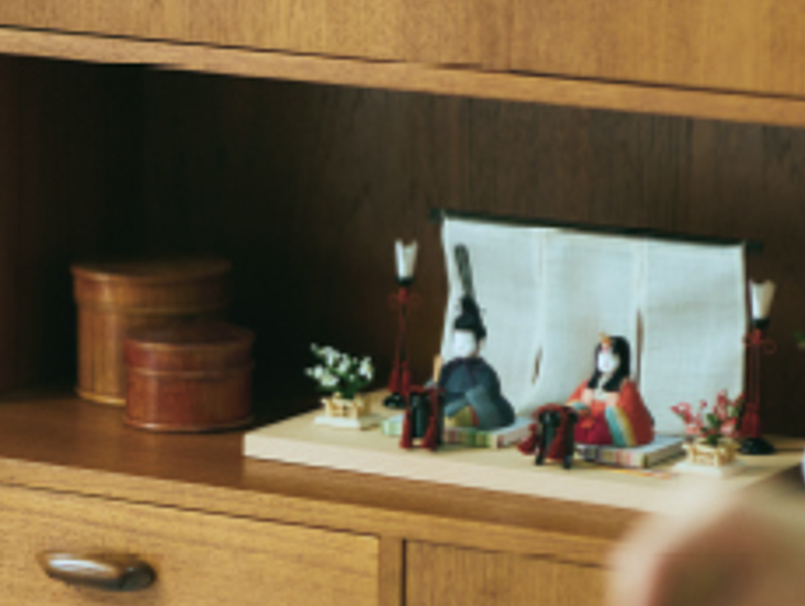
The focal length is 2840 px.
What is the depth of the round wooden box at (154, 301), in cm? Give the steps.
Endpoints: (74, 295), (225, 295)
Physical size ~ 16.9 cm
Size in pixels = 225 - 74 = 151 px
Depth = focal length * physical size / size in pixels = 2840 * 16.9 / 151 = 317.9 cm
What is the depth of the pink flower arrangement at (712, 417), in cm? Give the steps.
Endpoints: (671, 409), (743, 409)
Physical size ~ 7.3 cm
Size in pixels = 743 - 671 = 72 px
Depth = focal length * physical size / size in pixels = 2840 * 7.3 / 72 = 287.9 cm
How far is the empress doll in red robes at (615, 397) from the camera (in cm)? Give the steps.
Endpoints: (608, 334), (608, 445)
Physical size ~ 11.2 cm
Size in pixels = 445 - 334 = 111 px
Depth = focal length * physical size / size in pixels = 2840 * 11.2 / 111 = 286.6 cm
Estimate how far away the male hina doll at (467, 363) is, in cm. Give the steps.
Endpoints: (453, 246), (506, 428)
Physical size ~ 19.6 cm
Size in pixels = sqrt((506 - 453)**2 + (428 - 246)**2) = 190 px
Depth = focal length * physical size / size in pixels = 2840 * 19.6 / 190 = 293.0 cm
